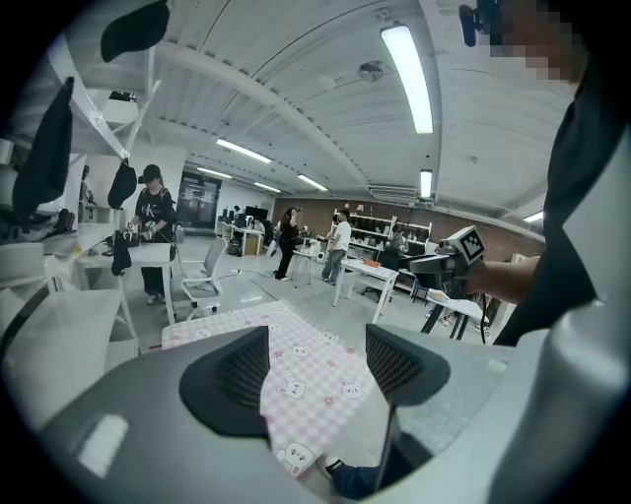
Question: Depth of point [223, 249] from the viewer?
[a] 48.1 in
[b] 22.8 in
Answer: a

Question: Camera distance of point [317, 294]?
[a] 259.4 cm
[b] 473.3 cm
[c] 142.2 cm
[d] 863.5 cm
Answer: a

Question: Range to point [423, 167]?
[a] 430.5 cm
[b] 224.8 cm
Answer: b

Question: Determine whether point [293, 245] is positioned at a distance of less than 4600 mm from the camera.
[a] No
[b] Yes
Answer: b

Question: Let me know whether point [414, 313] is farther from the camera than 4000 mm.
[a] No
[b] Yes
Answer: a

